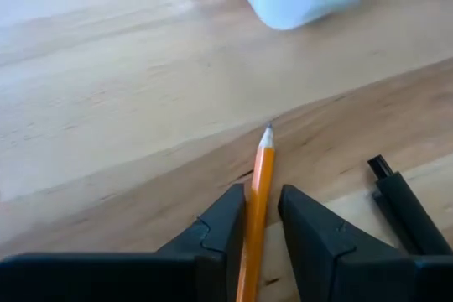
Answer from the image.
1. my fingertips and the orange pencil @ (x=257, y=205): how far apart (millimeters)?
30
